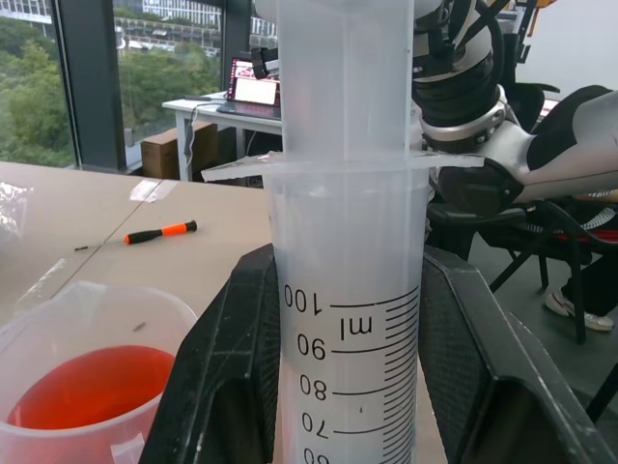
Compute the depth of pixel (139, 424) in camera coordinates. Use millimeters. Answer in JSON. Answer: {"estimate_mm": 152}
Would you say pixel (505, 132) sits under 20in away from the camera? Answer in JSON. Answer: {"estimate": true}
